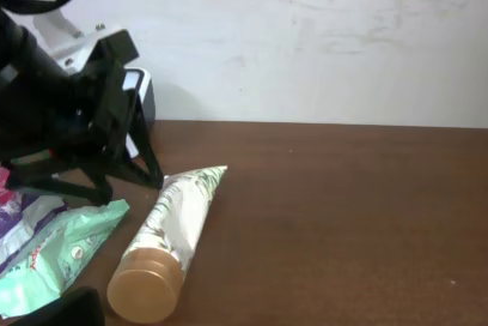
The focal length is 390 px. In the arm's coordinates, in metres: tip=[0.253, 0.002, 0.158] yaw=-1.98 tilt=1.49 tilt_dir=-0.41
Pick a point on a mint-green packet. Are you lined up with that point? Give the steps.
Mint-green packet: pixel (43, 270)
Spot straight below the gripper: below the picture
Error right in the picture ≈ -0.182 m
Error up in the picture ≈ 0.140 m
Picture right, in the arm's axes = (cos(yaw), sin(yaw)) = (cos(-1.98), sin(-1.98)) = (-0.398, -0.917)
Picture up, in the arm's axes = (-sin(yaw), cos(yaw)) = (0.917, -0.398)
Move = error right × picture right + error up × picture up = -0.182 × (-0.398, -0.917) + 0.140 × (0.917, -0.398) = (0.201, 0.111) m
Target = tip + move = (0.253, 0.002) + (0.201, 0.111) = (0.454, 0.113) m
Distance to move = √(0.201² + 0.111²) = 0.230 m
Lined up (within 0.02 m)? 0.230 ≥ 0.02, so no
